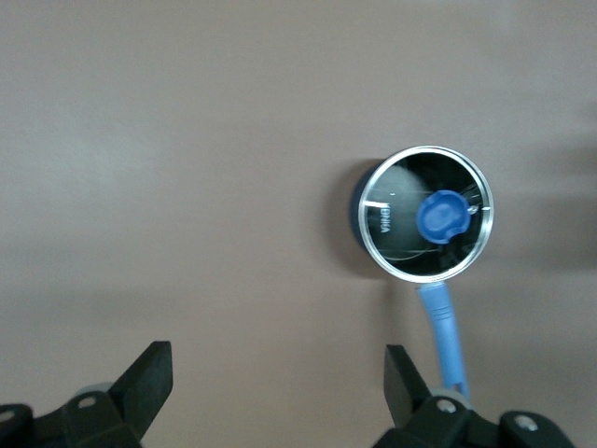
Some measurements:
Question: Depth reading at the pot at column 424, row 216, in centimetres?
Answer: 40.1 cm

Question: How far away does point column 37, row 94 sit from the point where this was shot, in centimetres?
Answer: 47.9 cm

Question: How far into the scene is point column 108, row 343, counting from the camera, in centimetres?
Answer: 50.9 cm

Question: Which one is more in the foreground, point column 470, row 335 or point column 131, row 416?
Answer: point column 131, row 416

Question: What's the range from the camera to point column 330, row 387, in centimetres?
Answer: 54.1 cm

